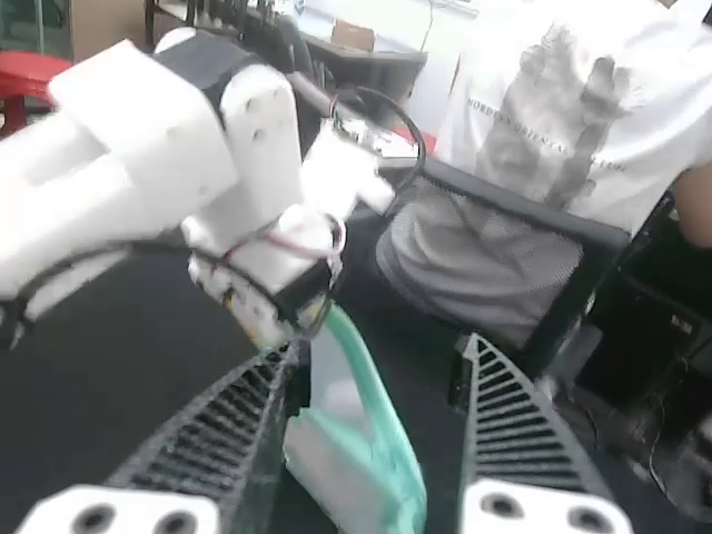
Q: Can you tell me which is farther away, pixel (35, 361) or pixel (429, 261)?
A: Pixel (429, 261).
Q: What depth does the camera see pixel (170, 514) at? A rough figure will do.
A: 0.07 m.
Q: If you measured from the camera, would pixel (674, 325) or pixel (85, 290) be closer?
A: Pixel (85, 290).
Q: Guess how far pixel (696, 121) is from the lens. A rough figure will do.
A: 0.54 m.
